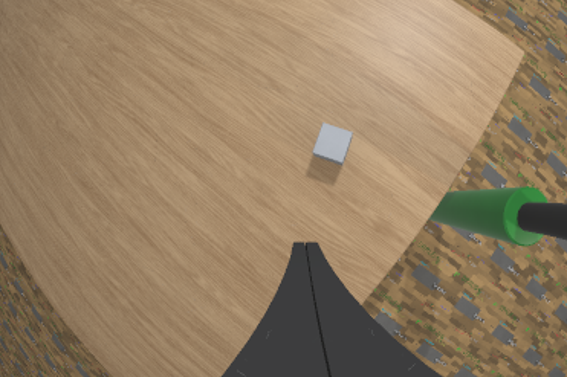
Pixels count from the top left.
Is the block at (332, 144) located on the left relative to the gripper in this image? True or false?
false
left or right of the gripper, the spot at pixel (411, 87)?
right
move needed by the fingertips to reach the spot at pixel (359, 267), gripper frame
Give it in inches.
3.8 inches to the right / 6.4 inches down / 10.0 inches forward
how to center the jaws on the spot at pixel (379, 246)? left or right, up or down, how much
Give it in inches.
4.9 inches to the right / 5.1 inches down
